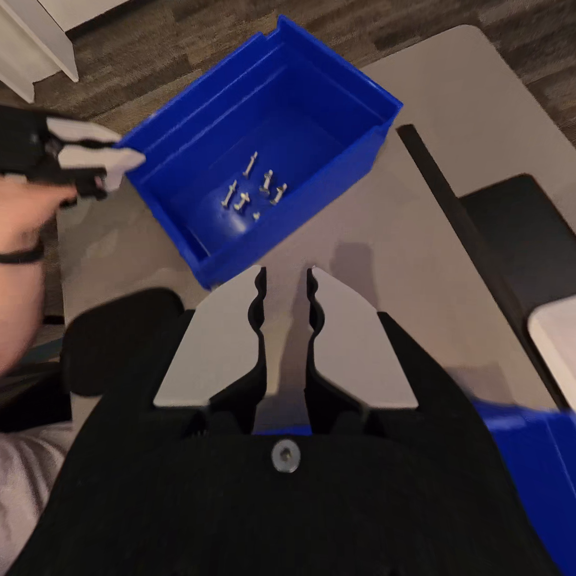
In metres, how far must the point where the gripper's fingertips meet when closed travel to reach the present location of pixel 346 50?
1.789

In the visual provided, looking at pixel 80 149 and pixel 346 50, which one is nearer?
pixel 80 149

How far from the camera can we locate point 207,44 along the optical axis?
1518mm

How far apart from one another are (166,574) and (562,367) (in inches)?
15.21

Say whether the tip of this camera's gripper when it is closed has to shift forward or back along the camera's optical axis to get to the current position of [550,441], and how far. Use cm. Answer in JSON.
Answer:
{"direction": "forward", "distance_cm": 4.8}

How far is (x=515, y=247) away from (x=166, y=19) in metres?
2.484

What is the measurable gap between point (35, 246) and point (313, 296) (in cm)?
42.4

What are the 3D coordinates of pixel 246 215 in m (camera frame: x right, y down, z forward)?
(-0.063, -0.109, 0.364)

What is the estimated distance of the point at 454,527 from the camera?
0.040 m

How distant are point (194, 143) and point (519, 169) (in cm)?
44.4

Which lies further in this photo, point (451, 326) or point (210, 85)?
point (210, 85)

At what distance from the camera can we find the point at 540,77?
3.663 ft

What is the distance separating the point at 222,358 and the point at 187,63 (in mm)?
2108

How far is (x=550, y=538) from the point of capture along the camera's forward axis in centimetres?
21.1

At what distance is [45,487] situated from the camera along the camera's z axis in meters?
0.334

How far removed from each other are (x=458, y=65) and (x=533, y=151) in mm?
174

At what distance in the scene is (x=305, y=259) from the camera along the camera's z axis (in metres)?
0.336

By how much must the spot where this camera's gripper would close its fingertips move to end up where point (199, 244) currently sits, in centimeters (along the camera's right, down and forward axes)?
(-13.3, -5.6, 22.2)

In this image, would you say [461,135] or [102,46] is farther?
[102,46]

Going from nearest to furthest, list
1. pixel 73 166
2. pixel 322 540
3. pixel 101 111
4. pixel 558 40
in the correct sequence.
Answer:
pixel 322 540 < pixel 73 166 < pixel 558 40 < pixel 101 111

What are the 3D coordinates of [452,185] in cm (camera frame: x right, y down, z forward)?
(22.2, -13.8, 32.6)

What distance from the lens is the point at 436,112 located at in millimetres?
354

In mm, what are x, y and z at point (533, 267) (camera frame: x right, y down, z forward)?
(293, -25, 289)

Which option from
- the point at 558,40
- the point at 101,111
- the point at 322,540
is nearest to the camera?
the point at 322,540

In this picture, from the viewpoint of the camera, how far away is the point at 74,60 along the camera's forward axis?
1.676m

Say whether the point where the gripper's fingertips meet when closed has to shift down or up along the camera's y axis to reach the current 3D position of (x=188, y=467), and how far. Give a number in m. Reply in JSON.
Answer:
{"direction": "down", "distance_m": 0.045}

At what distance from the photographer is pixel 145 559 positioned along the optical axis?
0.037 m
